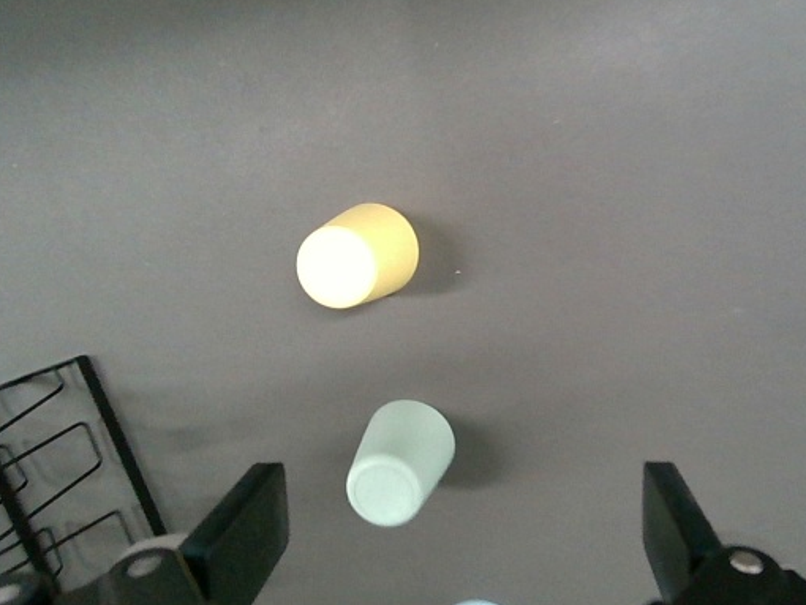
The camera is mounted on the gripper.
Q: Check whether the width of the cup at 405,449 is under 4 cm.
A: No.
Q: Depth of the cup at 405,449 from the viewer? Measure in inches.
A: 17.6
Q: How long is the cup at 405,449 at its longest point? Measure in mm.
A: 104
